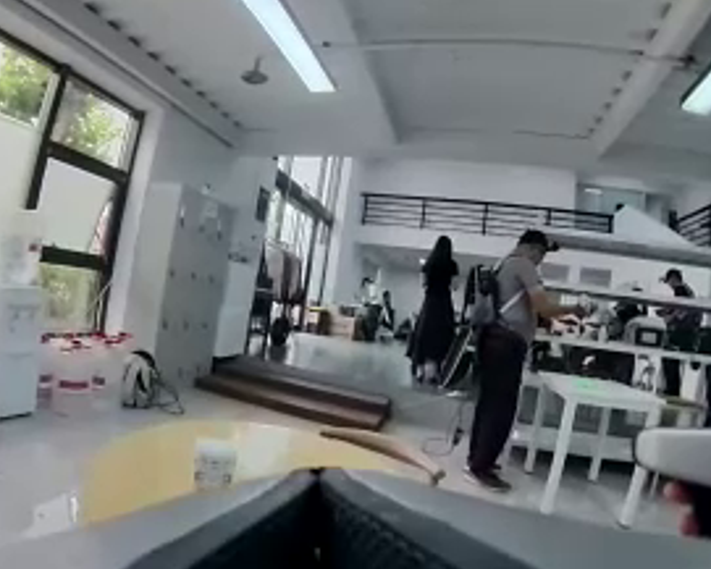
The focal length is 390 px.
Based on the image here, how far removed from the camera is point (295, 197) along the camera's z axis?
5263mm

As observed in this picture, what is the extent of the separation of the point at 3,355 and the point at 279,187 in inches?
154.03

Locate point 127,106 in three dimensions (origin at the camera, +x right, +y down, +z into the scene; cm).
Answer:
(-212.0, -169.8, 314.2)

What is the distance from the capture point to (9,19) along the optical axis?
5.759 feet

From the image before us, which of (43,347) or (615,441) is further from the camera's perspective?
(615,441)

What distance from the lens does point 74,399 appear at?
2241 millimetres

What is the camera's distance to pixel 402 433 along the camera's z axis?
333.6cm

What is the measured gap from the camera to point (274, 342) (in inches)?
207.70

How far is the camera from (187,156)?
12.060 ft

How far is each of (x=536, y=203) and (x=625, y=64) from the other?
313.9 cm

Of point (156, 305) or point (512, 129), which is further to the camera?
point (512, 129)

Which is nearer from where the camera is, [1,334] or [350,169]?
[1,334]

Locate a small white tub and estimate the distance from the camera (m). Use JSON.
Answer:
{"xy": [219, 462], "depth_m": 0.577}

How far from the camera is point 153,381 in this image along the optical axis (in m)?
2.758

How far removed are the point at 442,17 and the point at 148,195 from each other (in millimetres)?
2728

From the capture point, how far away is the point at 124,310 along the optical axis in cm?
309.7

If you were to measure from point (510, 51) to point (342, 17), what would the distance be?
121.5 cm

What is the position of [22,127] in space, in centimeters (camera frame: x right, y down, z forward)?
(-247.2, -119.4, 222.5)
